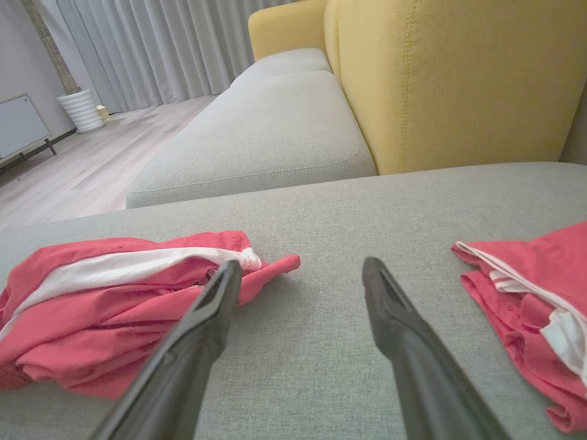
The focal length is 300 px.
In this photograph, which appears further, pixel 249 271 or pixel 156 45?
pixel 156 45

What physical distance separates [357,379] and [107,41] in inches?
174.48

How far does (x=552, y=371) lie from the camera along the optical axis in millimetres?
161

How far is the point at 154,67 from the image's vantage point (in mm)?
3598

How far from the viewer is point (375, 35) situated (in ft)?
1.915

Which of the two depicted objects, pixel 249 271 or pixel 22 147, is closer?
pixel 249 271

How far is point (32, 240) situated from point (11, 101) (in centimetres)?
262.3

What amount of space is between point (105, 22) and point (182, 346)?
4426 millimetres

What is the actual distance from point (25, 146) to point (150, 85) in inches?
69.51

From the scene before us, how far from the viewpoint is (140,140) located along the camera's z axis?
247.0 cm

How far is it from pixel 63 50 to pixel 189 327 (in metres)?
4.351

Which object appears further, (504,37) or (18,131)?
(18,131)

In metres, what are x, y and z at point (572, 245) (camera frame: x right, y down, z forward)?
(0.221, 0.020, 0.228)

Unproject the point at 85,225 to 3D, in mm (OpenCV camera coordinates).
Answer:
(-323, 9, 466)

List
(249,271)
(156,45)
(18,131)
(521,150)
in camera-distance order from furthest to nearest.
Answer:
1. (156,45)
2. (18,131)
3. (521,150)
4. (249,271)

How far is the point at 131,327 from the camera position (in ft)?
0.650

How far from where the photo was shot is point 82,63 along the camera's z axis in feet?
11.651

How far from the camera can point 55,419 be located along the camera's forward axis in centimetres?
20.0

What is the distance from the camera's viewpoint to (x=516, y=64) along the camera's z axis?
43.9 centimetres

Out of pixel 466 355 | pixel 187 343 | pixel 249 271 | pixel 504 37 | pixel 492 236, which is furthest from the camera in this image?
pixel 504 37

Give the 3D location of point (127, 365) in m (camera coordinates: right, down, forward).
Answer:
(-0.114, 0.100, 0.198)

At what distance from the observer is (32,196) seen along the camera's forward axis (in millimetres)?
1823

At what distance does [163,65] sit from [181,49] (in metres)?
0.290
